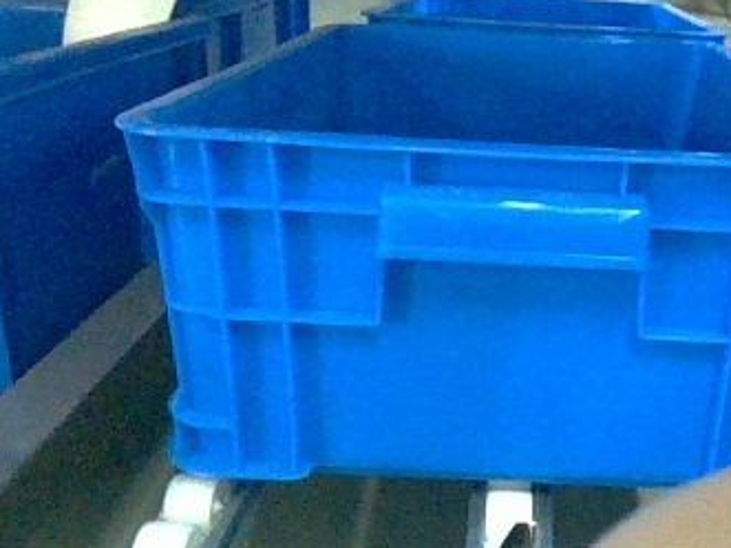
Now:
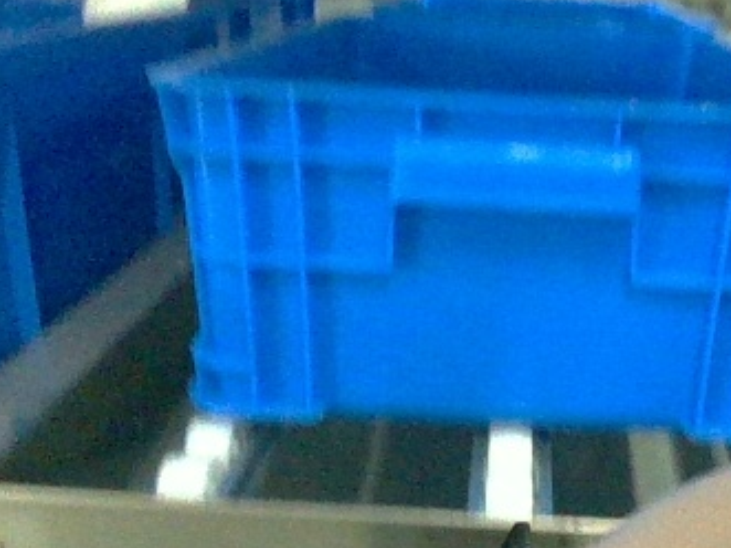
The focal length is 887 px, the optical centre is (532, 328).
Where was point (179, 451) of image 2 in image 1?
[157, 516]
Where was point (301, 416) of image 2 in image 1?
[287, 473]
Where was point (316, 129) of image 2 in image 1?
[298, 175]
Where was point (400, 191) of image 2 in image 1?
[389, 243]
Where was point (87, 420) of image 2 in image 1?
[59, 479]
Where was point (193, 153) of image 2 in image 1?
[165, 201]
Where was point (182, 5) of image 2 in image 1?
[165, 19]
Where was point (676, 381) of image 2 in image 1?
[687, 436]
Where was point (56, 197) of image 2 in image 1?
[27, 236]
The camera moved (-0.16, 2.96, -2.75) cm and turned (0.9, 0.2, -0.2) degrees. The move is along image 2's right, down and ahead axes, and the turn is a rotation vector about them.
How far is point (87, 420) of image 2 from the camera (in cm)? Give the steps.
Same point in image 1: (59, 479)
Lens distortion: small
Without the rotation = (59, 479) rotated by (-0.9, -0.2, 0.2) degrees = (53, 492)
Disparity in y = 492 − 420 = 72 px
Pixels from centre = 492 − 328 = 164 px
Depth = (focal length × move down − pixels from centre × move ahead) ÷ disparity = (887 × 2.96 − 164 × (-2.75)) ÷ 72 = (2625.52 − (-451)) ÷ 72 = 3076.52 ÷ 72 = 42.7 cm
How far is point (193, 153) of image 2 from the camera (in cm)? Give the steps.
Same point in image 1: (165, 201)
Lens distortion: small
Without the rotation = (165, 201) rotated by (-0.9, -0.2, 0.2) degrees = (163, 214)
Disparity in y = 214 − 153 = 61 px
Pixels from centre = 214 − 328 = -114 px
Depth = (focal length × move down − pixels from centre × move ahead) ÷ disparity = (887 × 2.96 − (-114) × (-2.75)) ÷ 61 = (2625.52 − 313.5) ÷ 61 = 2312.02 ÷ 61 = 37.9 cm
